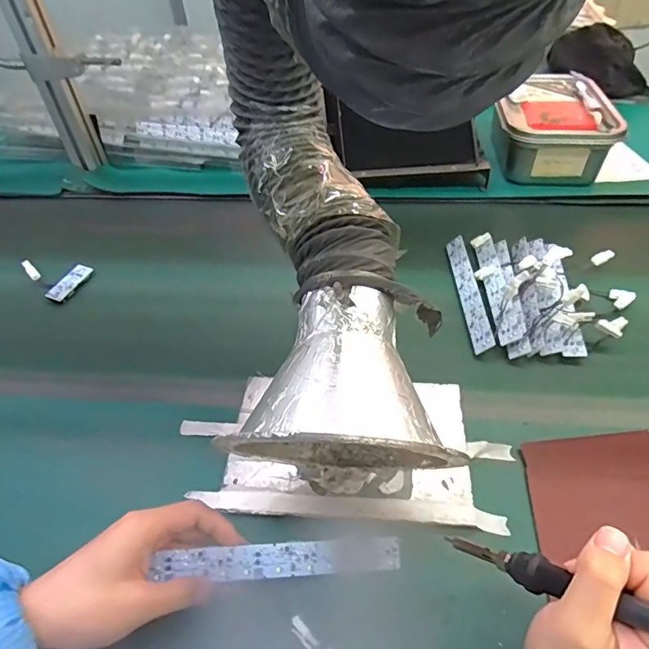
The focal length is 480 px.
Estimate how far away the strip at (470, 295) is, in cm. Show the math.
Opposite edges: (453, 239), (485, 351)
Actual size ≈ 14.2 cm
Apparent size = sqrt((485 - 453)^2 + (351 - 239)^2) = 116 px
Distance from the camera = focal length * actual size / apparent size = 480 * 14.2 / 116 = 58.8 cm
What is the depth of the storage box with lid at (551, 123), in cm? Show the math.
Opposite edges: (492, 129), (626, 129)
Actual size ≈ 21.9 cm
Apparent size = 626 - 492 = 134 px
Distance from the camera = focal length * actual size / apparent size = 480 * 21.9 / 134 = 78.4 cm
